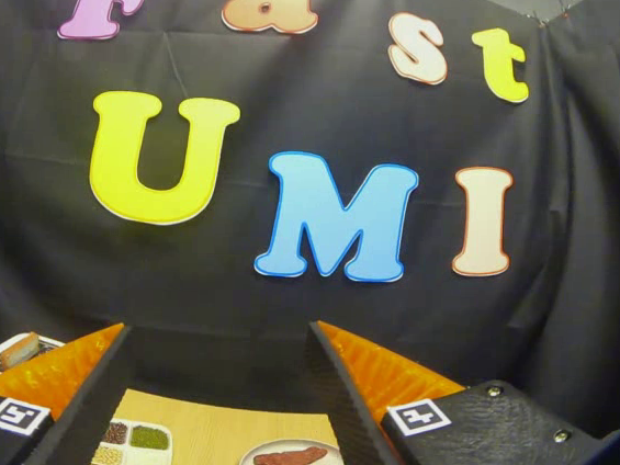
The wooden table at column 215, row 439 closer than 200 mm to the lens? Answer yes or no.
no
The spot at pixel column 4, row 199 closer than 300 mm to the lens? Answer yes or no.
no
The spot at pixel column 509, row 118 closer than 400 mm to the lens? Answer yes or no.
no
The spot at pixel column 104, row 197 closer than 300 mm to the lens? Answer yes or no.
no
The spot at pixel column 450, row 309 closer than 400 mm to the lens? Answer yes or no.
no
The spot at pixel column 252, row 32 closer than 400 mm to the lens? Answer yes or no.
no
